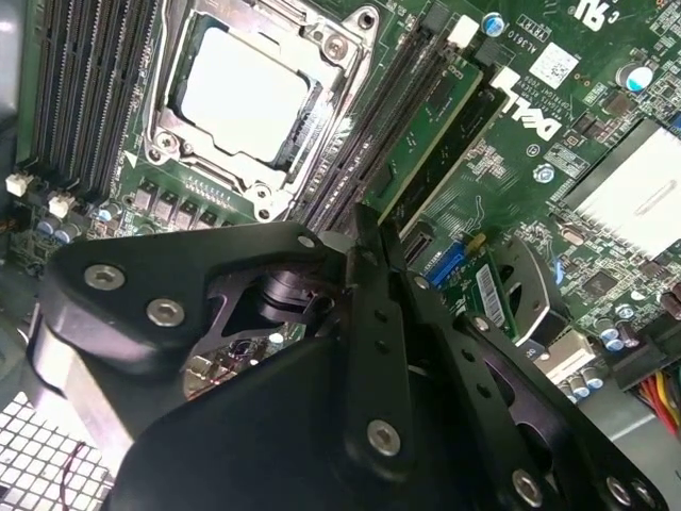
### What's the 3D distance the CPU socket at (250, 101) to point (306, 200)? Report lengths in cm. Roughly is fine. Don't use digits.
five centimetres

### Quick one: depth of the CPU socket at (250, 101)? Report lengths in cm. Roughly is fine. Don't use digits.
seventeen centimetres

### Guess how far point (306, 200) is from the lens. Report lengths in cm. Roughly is fine. Don't use digits.
nineteen centimetres

### Checking: how far is point (425, 27) from point (634, 279)? Report lengths in cm. Roughly is fine. Don't use digits.
fifteen centimetres

